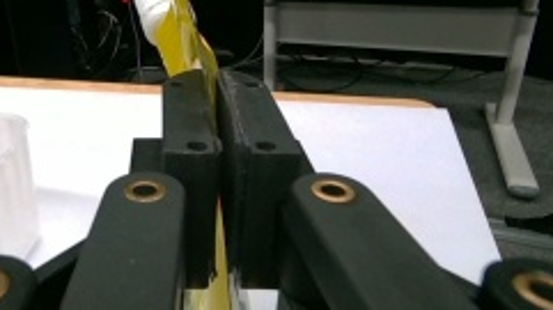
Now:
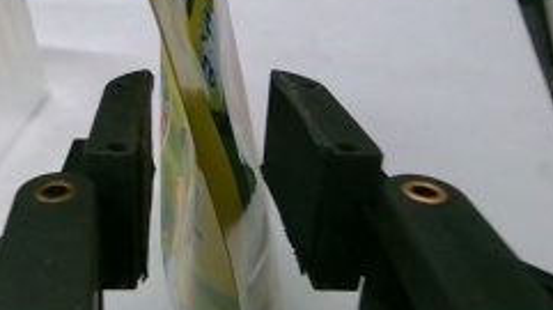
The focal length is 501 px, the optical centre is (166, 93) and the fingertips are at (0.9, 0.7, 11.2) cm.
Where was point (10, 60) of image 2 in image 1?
[11, 210]
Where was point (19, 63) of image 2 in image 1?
[18, 211]
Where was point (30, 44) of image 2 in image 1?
[29, 190]
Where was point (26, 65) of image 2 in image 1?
[24, 214]
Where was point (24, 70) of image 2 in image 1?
[22, 218]
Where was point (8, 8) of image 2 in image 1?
[14, 163]
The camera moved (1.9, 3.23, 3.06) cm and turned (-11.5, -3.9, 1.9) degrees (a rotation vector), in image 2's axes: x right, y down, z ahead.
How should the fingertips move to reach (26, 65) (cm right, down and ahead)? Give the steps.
Same point in image 1: (24, 214)
Lens distortion: small
Corrected for the turn = (24, 214) rotated by (11.5, 3.9, -1.9) degrees = (66, 114)
Parallax in y = 114 - 65 = 49 px
Pixels from centre = 114 - 93 = 21 px
Depth = (focal length × move down - pixels from centre × move ahead) / parallax = (501 × 3.23 - 21 × 3.06) / 49 = (1618.23 - 64.26) / 49 = 1553.97 / 49 = 31.7 cm
Right of the camera = (x - centre x) × depth / focal length = (26 - 166) × 31.7 / 501 = -8.9 cm
Down from the camera = (y - centre y) × depth / focal length = (65 - 93) × 31.7 / 501 = -1.8 cm
Offset = (right, down, depth) - fingertips = (-8.9, -1.8, 31.7) - (0.9, 0.7, 11.2) = (-9.8, -2.5, 20.5) cm
Between the fingers? no
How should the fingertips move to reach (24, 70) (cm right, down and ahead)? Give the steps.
Same point in image 1: (22, 218)
Lens distortion: small
Corrected for the turn = (22, 218) rotated by (11.5, 3.9, -1.9) degrees = (64, 118)
Parallax in y = 118 - 70 = 48 px
Pixels from centre = 118 - 93 = 25 px
Depth = (focal length × move down - pixels from centre × move ahead) / parallax = (501 × 3.23 - 25 × 3.06) / 48 = (1618.23 - 76.5) / 48 = 1541.73 / 48 = 32.1 cm
Right of the camera = (x - centre x) × depth / focal length = (24 - 166) × 32.1 / 501 = -9.1 cm
Down from the camera = (y - centre y) × depth / focal length = (70 - 93) × 32.1 / 501 = -1.5 cm
Offset = (right, down, depth) - fingertips = (-9.1, -1.5, 32.1) - (0.9, 0.7, 11.2) = (-10.0, -2.2, 20.9) cm
Between the fingers? no
